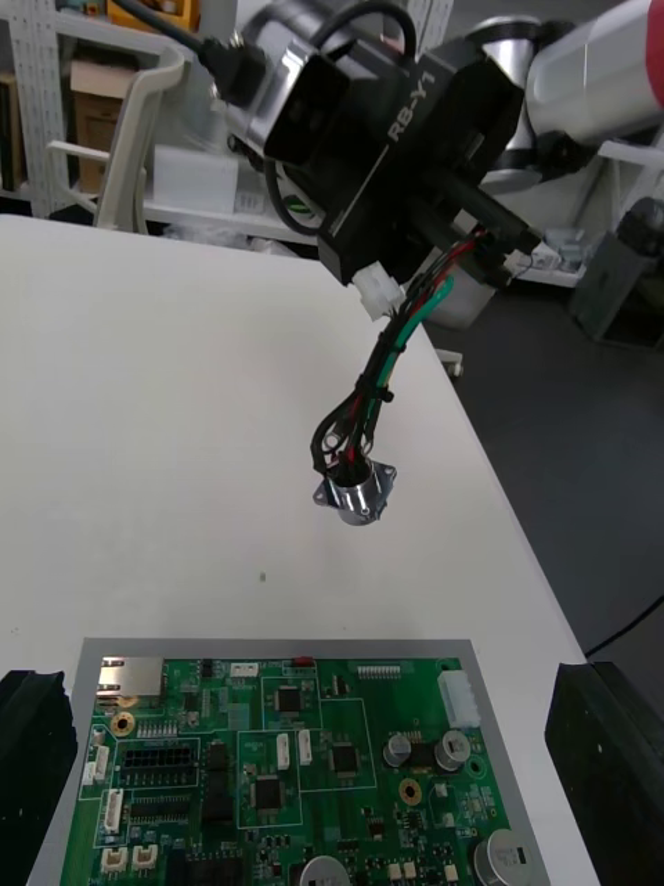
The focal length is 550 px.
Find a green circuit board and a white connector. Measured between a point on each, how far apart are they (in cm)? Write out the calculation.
Green circuit board: pixel (210, 770), depth: about 21.1 cm
White connector: pixel (376, 294), depth: about 28.2 cm
Difference across the image: about 21.8 cm
Depth difference = 28.2 - 21.1 = 7.1 cm
Total distance = sqrt(difference across the image^2 + depth difference^2) = sqrt(21.8^2 + 7.1^2) = 22.9 cm
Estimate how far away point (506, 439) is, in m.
2.120
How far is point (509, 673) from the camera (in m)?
0.454
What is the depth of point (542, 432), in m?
2.211
